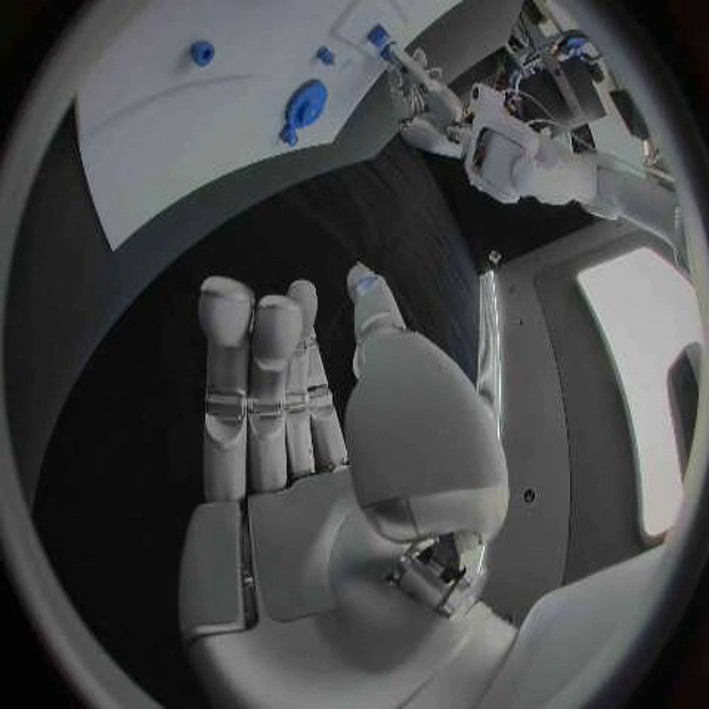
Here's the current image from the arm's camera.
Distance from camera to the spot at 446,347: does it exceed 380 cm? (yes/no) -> No
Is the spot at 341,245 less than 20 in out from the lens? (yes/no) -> No
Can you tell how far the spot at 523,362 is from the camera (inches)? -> 66.9 in
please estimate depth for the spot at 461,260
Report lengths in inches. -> 91.3 in
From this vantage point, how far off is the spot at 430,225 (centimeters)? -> 168.9 cm
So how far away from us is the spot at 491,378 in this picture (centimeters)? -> 200.6 cm
